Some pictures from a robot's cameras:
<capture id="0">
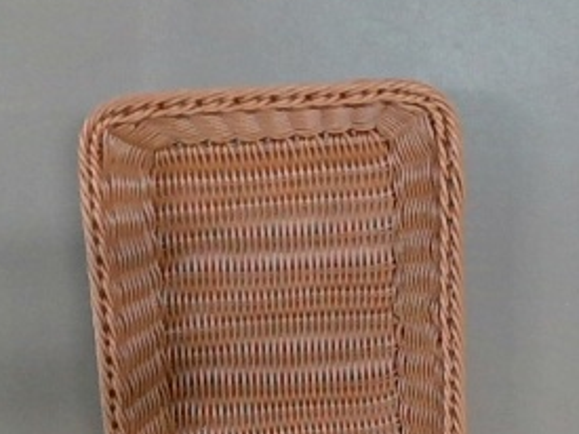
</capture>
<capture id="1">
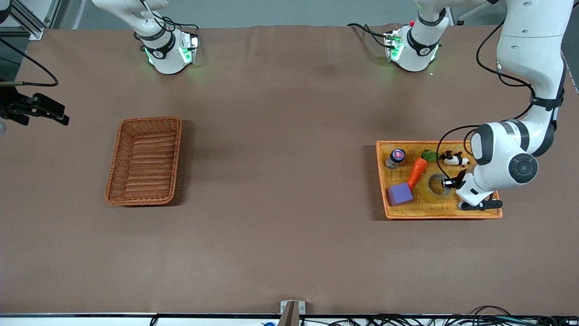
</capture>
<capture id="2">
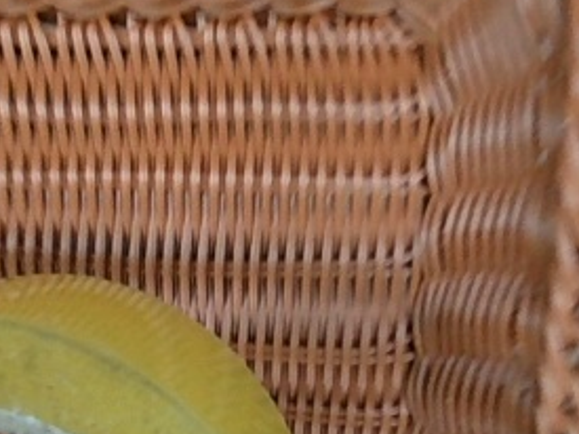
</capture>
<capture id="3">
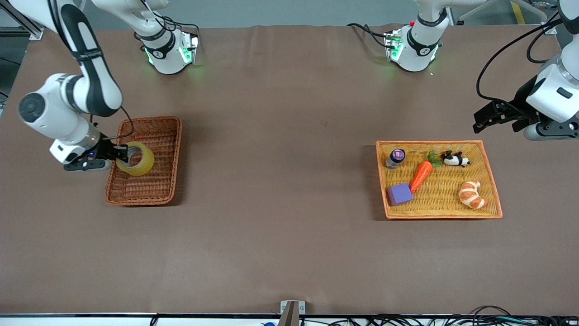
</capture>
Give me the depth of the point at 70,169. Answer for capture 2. About 0.240 meters
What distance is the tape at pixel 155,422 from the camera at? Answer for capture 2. About 0.118 meters
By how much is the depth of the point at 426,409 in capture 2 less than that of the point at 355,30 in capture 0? 0.345 meters
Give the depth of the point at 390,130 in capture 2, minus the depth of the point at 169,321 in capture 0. -0.363 meters
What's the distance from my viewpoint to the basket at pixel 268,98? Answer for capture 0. About 0.523 meters
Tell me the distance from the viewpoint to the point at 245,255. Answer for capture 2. About 0.238 meters
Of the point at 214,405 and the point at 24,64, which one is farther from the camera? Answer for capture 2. The point at 24,64
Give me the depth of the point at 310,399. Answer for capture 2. About 0.242 meters
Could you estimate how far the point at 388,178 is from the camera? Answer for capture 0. About 0.580 meters
